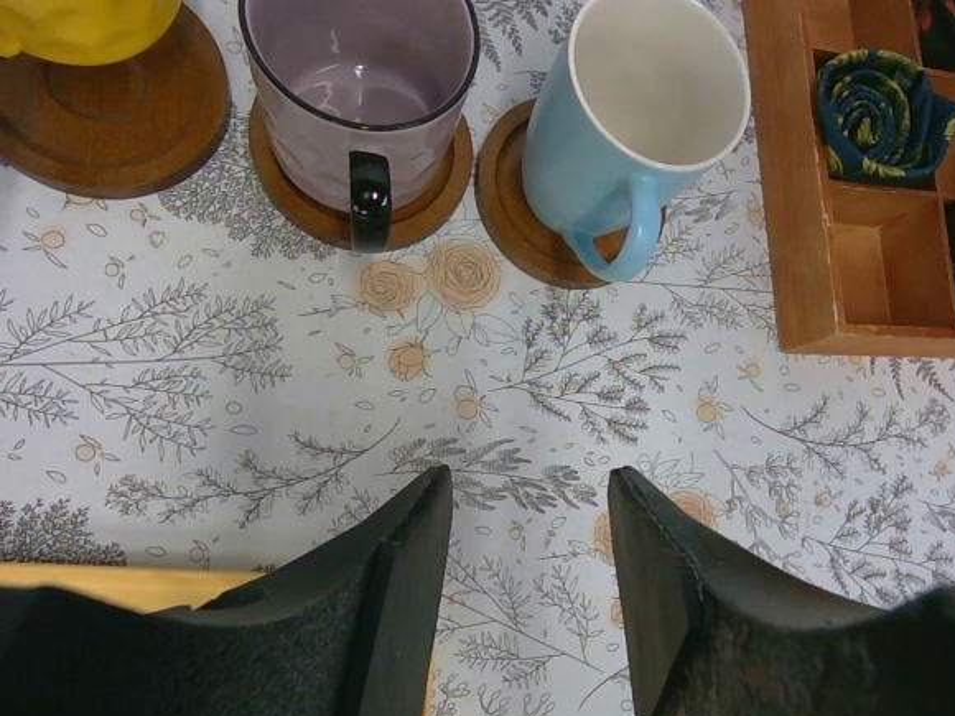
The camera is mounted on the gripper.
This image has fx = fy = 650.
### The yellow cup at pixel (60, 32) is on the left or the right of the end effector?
Left

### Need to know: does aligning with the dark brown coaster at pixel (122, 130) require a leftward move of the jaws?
Yes

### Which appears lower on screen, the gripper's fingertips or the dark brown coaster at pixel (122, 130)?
The gripper's fingertips

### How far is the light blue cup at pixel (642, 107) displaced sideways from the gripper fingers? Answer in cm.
Right 5.4 cm

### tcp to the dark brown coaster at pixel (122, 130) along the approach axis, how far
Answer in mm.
Approximately 199 mm

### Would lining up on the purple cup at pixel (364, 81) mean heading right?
No

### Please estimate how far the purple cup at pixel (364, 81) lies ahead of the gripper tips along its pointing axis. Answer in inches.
Approximately 9.8 in

